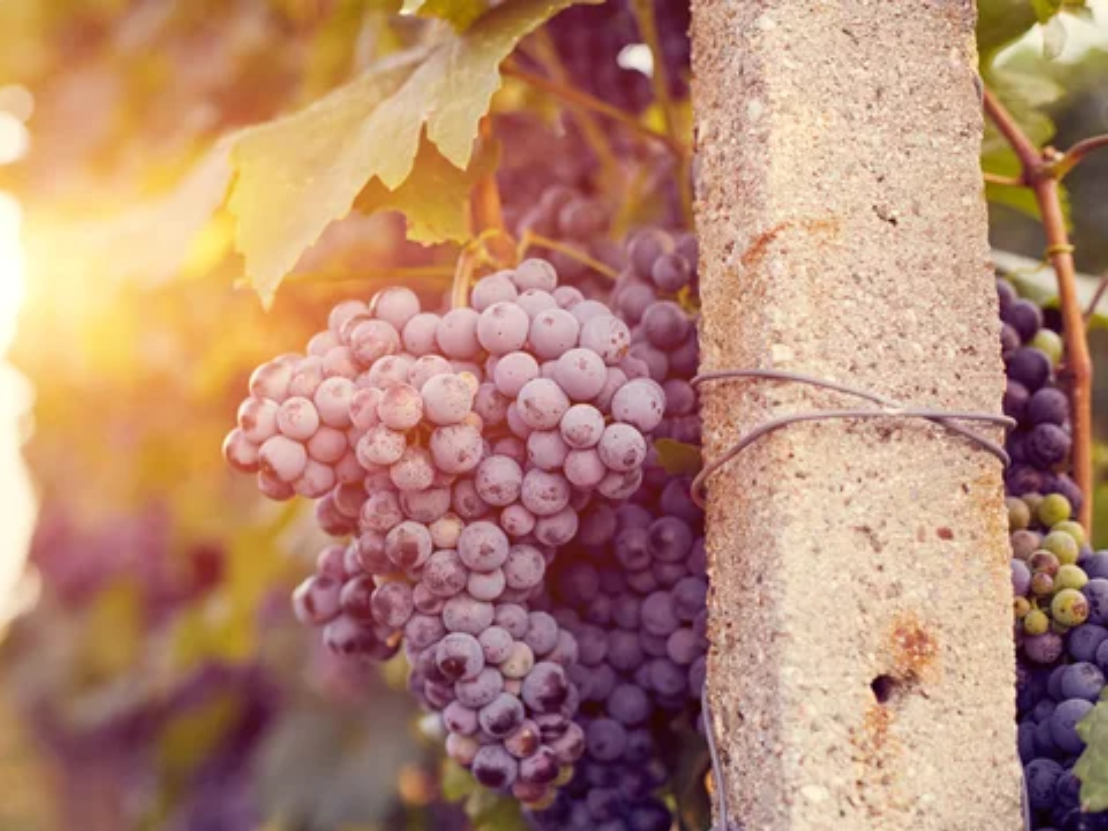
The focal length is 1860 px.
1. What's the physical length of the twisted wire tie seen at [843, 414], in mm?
About 99 millimeters
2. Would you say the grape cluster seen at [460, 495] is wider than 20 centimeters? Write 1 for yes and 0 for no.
0
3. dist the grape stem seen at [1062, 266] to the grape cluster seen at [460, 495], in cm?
About 24.3 centimeters
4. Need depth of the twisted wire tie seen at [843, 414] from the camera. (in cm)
About 56.9 centimeters
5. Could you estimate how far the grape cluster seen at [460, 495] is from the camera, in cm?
About 63.3 centimeters
